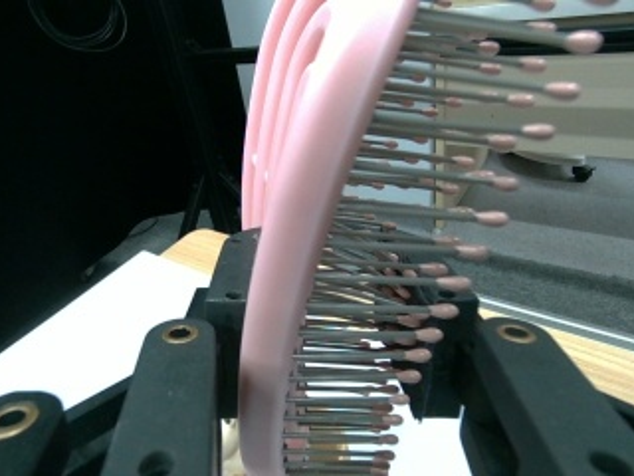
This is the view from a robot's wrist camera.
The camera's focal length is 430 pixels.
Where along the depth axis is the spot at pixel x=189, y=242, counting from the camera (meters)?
0.61

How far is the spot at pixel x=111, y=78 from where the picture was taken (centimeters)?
131

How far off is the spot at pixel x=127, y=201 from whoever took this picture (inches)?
59

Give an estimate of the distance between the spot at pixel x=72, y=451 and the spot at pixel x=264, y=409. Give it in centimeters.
3

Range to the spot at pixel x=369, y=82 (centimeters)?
5

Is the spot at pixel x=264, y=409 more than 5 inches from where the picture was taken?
No

